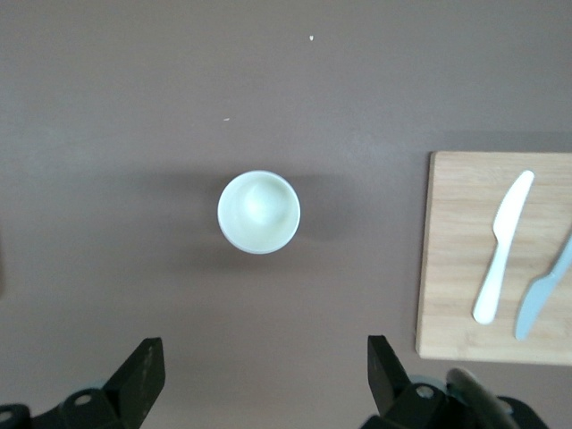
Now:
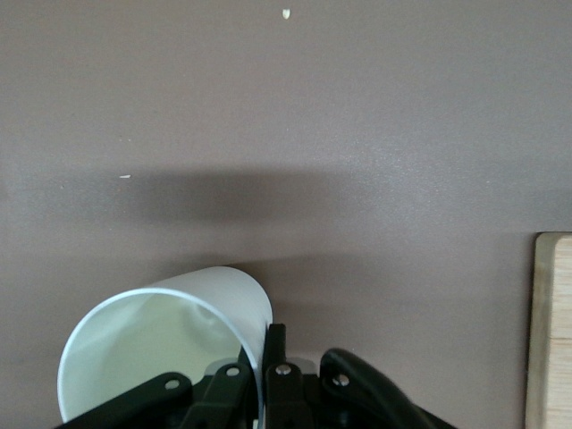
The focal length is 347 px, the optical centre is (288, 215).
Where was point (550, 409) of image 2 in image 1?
[430, 234]
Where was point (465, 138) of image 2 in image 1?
[397, 104]
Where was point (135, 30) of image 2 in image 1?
[233, 45]
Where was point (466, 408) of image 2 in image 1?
[394, 239]
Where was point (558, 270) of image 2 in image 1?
[435, 167]
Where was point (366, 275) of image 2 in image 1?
[347, 172]
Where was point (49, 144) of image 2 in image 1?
[187, 102]
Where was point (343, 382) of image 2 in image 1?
on the gripper
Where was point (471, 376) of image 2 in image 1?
[397, 223]
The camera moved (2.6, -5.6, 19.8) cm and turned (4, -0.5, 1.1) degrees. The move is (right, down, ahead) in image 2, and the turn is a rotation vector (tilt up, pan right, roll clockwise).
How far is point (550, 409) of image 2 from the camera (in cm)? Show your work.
Same point in image 1: (430, 234)
Lens distortion: small
Corrected for the turn = (430, 234) rotated by (-4, 0.5, -1.1) degrees = (435, 256)
Parallax in y = 256 − 409 = -153 px
Pixels from centre = 256 − 215 = 41 px
Depth = (focal length × move down − pixels from centre × move ahead) / parallax = (347 × (-5.6) − 41 × 19.8) / (-153) = (-1943.2 − 811.8) / (-153) = -2755 / (-153) = 18.0 cm
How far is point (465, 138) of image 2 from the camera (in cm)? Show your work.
Same point in image 1: (397, 104)
Lens distortion: small
Corrected for the turn = (397, 104) rotated by (-4, 0.5, -1.1) degrees = (396, 128)
Parallax in x = 396 − 465 = -69 px
Pixels from centre = 396 − 288 = 108 px
Depth = (focal length × move right − pixels from centre × move ahead) / parallax = (347 × 2.6 − 108 × 19.8) / (-69) = (902.2 − 2138.4) / (-69) = -1236.2 / (-69) = 17.9 cm
